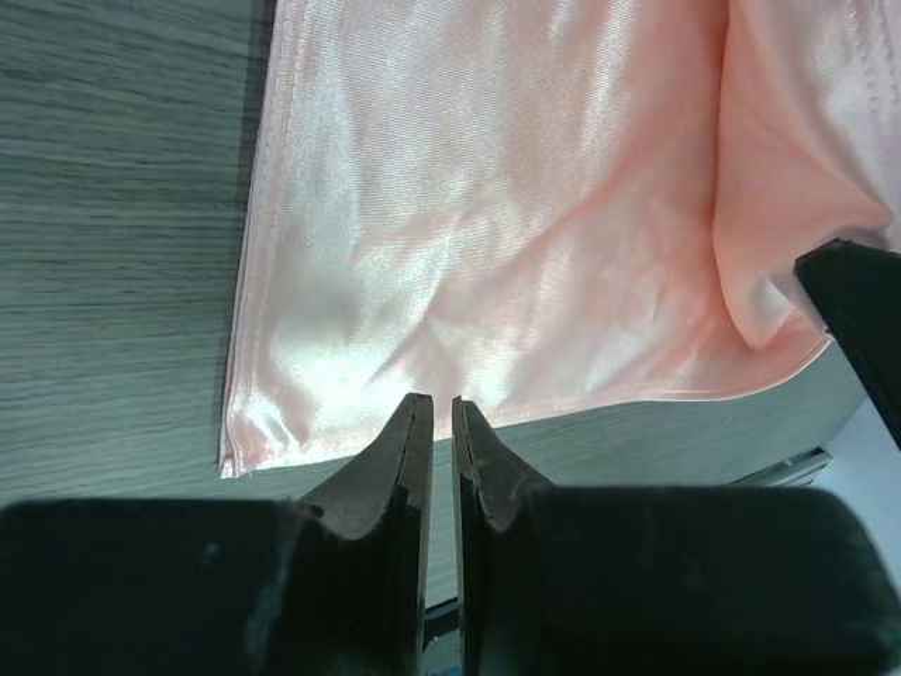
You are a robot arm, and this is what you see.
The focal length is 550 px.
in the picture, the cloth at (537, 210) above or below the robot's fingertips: Above
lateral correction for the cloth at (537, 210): Right
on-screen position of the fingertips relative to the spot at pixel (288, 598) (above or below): Above
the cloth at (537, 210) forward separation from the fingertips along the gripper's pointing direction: 66 millimeters
